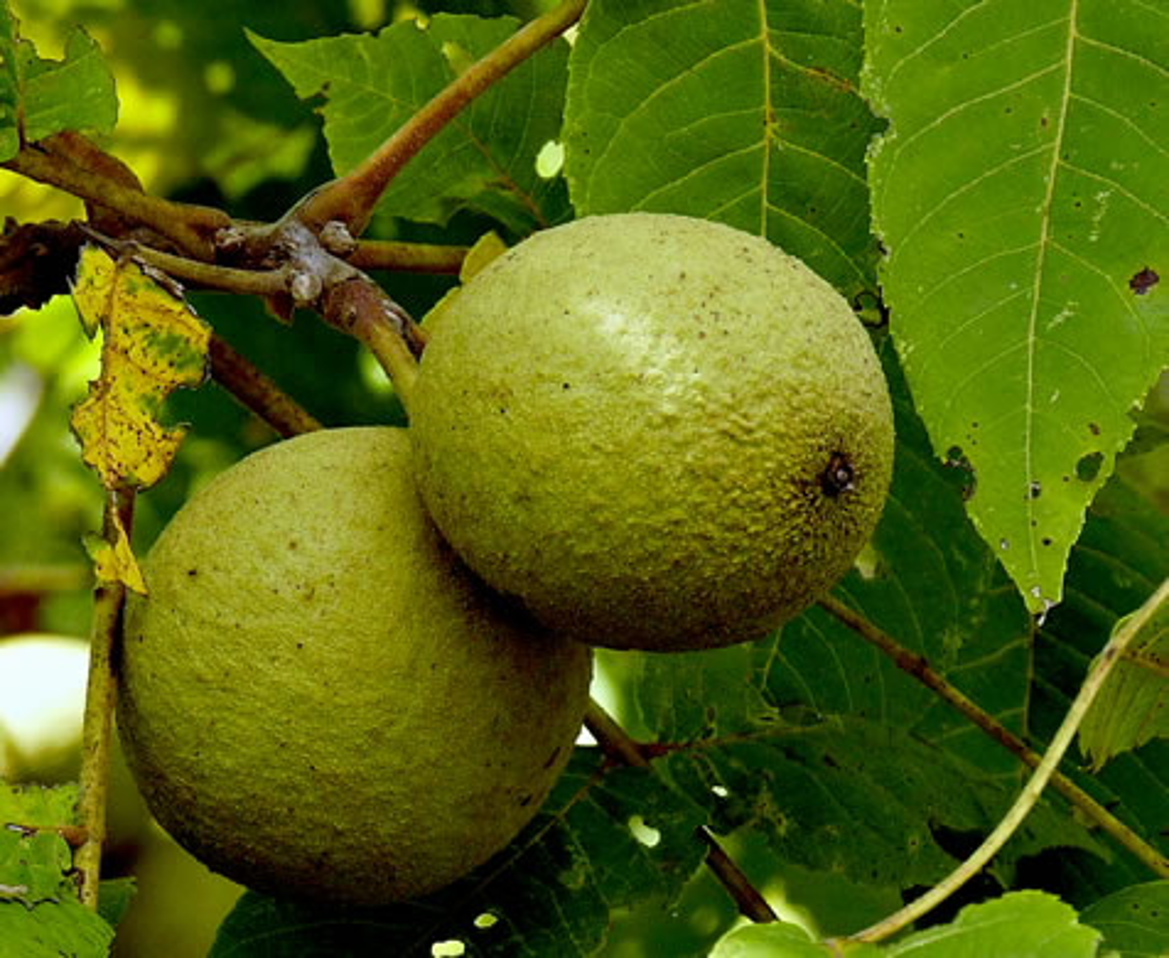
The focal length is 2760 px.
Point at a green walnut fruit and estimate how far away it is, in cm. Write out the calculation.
Position in the image: (652, 431)
Edge pixels: (421, 381), (887, 485)
Span in the image = √((887 - 421)² + (485 - 381)²) = 477 px
Actual span ≈ 4.8 cm
Distance from the camera = focal length · actual span / span in the image = 2760 · 4.8 / 477 = 27.8 cm
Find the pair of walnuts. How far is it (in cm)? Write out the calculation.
Position in the image: (494, 553)
Edge pixels: (155, 811), (833, 295)
Span in the image = √((833 - 155)² + (811 - 295)²) = 852 px
Actual span ≈ 8.9 cm
Distance from the camera = focal length · actual span / span in the image = 2760 · 8.9 / 852 = 28.8 cm
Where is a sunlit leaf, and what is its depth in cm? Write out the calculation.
Position in the image: (465, 143)
Edge pixels: (254, 38), (561, 185)
Span in the image = √((561 - 254)² + (185 - 38)²) = 340 px
Actual span ≈ 4.6 cm
Distance from the camera = focal length · actual span / span in the image = 2760 · 4.6 / 340 = 37.3 cm
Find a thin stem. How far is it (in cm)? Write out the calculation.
Position in the image: (99, 706)
Edge pixels: (89, 907), (119, 490)
Span in the image = √((119 - 89)² + (907 - 490)²) = 418 px
Actual span ≈ 4.4 cm
Distance from the camera = focal length · actual span / span in the image = 2760 · 4.4 / 418 = 29.1 cm
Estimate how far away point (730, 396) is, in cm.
27.2
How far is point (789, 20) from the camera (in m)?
0.325
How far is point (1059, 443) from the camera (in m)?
0.287
